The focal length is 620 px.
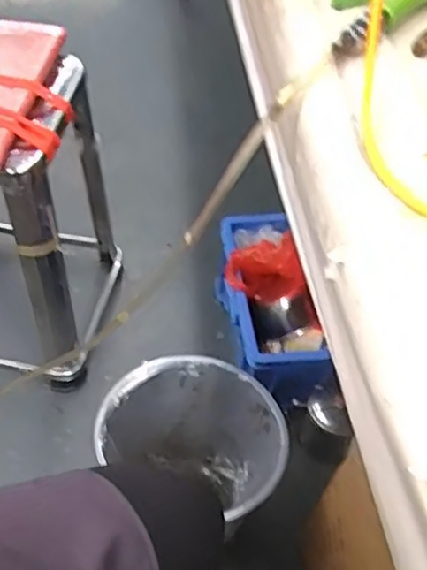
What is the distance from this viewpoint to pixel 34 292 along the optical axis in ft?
4.01

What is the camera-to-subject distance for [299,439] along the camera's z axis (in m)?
1.23

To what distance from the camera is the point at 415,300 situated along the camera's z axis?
1.362 ft

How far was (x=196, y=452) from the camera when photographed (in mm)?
1113

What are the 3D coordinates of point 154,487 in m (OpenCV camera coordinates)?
(-0.051, 0.179, 0.530)

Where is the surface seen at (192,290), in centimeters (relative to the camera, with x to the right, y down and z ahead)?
(-5.3, 2.0, 143.7)

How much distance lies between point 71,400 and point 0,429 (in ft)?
0.62

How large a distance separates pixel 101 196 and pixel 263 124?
0.80 metres

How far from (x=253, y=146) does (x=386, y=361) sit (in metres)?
0.24

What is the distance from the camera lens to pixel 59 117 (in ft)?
3.36

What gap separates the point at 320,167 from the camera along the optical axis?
52.4cm

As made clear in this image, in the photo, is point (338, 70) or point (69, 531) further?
point (338, 70)

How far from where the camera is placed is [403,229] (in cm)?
45.5

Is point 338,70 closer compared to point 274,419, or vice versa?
point 338,70

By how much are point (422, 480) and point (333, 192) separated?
0.24m

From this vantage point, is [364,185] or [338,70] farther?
[338,70]

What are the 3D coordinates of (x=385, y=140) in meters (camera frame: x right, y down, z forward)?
(0.114, -0.093, 0.494)

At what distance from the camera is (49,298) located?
1395mm

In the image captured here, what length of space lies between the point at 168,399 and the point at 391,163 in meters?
0.61

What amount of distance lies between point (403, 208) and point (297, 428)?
82.5 cm

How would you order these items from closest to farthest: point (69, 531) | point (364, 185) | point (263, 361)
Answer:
point (69, 531), point (364, 185), point (263, 361)

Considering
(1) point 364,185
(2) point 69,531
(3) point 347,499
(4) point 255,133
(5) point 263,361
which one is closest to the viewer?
(2) point 69,531

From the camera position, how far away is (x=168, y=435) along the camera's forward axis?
109.3 centimetres
